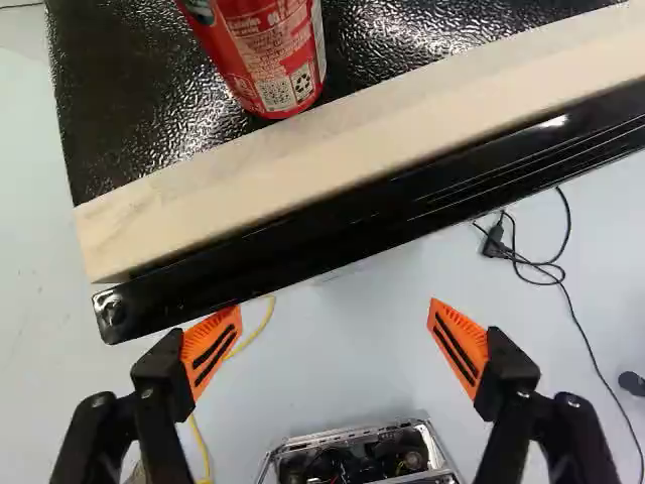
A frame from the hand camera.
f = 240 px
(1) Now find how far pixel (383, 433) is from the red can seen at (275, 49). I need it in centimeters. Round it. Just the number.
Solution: 98
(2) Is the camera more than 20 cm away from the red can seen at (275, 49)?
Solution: nope
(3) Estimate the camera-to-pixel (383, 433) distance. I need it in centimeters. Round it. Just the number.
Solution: 78
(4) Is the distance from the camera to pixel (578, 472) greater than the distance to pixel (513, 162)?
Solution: nope
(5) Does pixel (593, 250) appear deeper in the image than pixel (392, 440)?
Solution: yep
